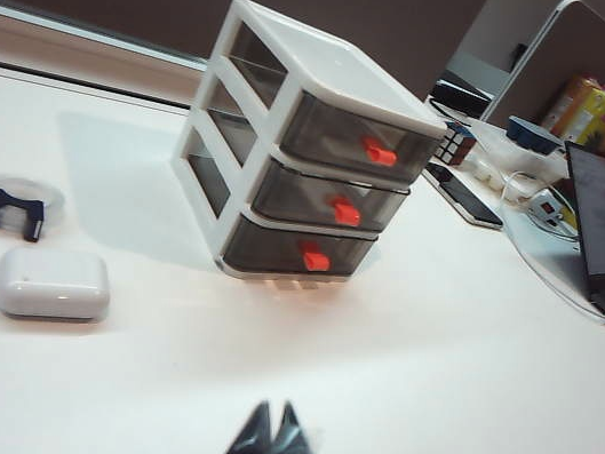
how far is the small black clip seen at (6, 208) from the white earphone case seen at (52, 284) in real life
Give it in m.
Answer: Roughly 0.077 metres.
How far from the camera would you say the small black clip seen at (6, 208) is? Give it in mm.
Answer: 330 millimetres or so.
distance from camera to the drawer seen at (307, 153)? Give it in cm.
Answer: Roughly 34.3 centimetres from the viewpoint.
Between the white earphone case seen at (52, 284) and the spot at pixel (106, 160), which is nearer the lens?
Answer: That's the white earphone case seen at (52, 284).
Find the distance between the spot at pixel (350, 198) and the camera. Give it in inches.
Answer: The camera is 15.2 inches from the spot at pixel (350, 198).
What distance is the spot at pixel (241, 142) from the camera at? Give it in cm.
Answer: Maybe 40.8 centimetres.
